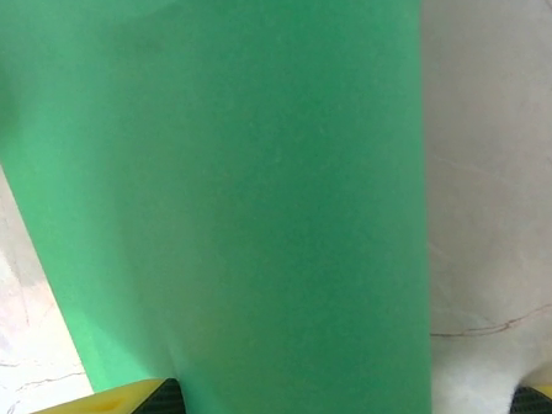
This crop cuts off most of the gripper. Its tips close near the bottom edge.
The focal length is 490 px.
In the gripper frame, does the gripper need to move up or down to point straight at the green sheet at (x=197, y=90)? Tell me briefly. It's up.
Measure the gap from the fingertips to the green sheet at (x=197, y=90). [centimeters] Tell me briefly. I'd put it at 6.4 centimeters.
